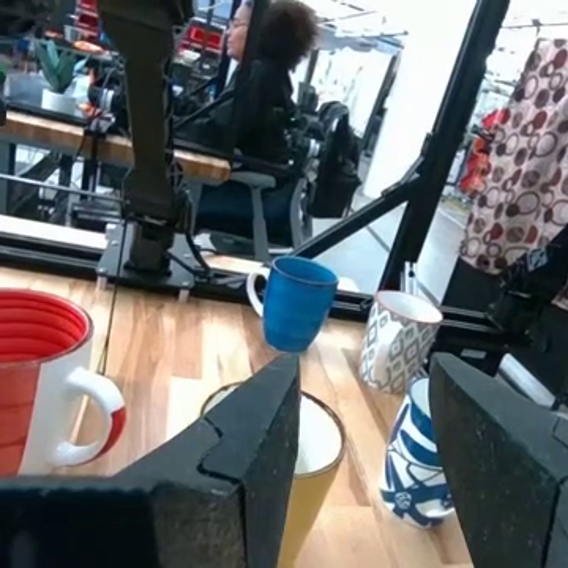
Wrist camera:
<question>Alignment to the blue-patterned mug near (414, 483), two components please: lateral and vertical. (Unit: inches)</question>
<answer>2.4 right, 9.3 down</answer>
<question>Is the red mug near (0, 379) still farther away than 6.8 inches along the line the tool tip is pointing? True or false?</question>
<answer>False.</answer>
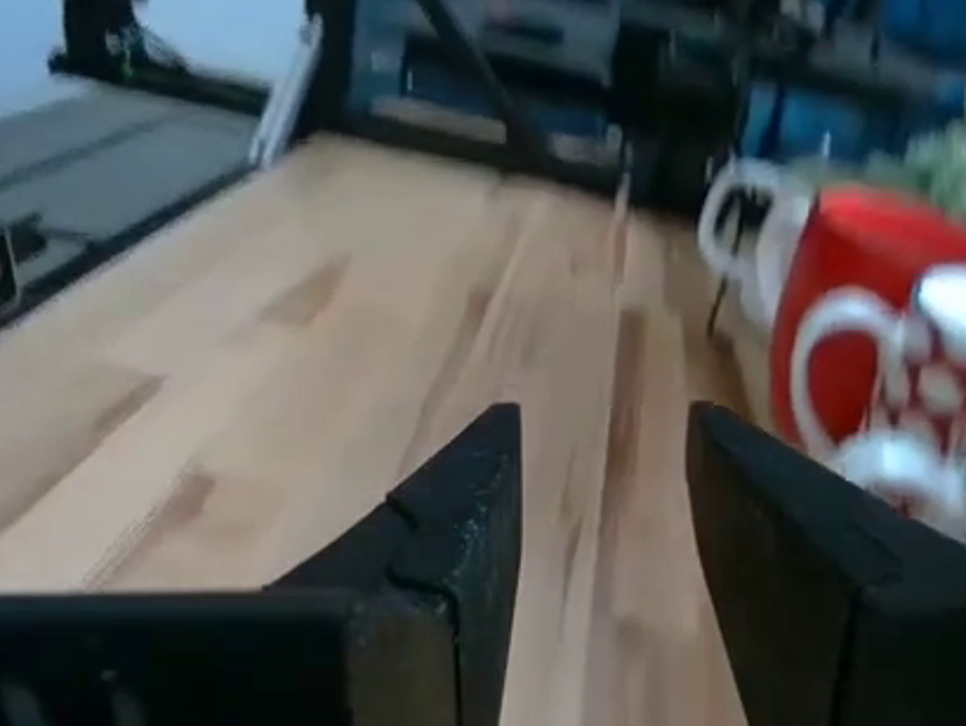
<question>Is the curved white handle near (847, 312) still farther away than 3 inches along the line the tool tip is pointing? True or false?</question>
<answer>True.</answer>
